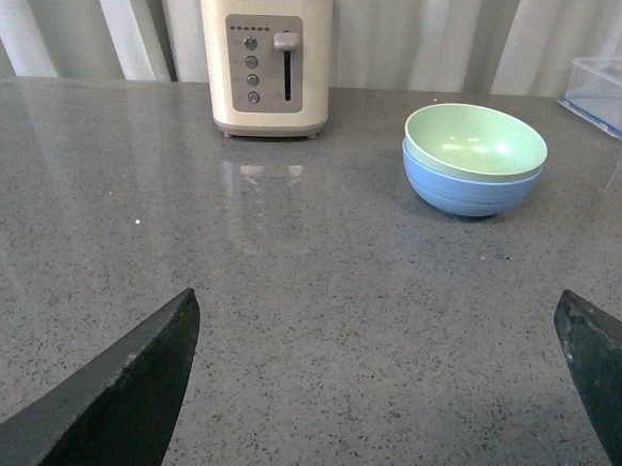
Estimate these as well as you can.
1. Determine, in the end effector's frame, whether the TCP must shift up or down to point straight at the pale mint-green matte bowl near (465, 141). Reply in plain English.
The gripper should go down.
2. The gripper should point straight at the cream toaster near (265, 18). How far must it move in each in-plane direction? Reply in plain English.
0.083 m left and 0.022 m up.
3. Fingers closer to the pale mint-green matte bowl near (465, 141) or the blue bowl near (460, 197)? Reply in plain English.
Closest is the blue bowl.
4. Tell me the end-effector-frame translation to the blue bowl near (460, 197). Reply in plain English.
It's 0.109 m right, 0.114 m down and 0.272 m forward in the gripper's frame.
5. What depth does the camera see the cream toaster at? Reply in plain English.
I'd say 0.469 m.
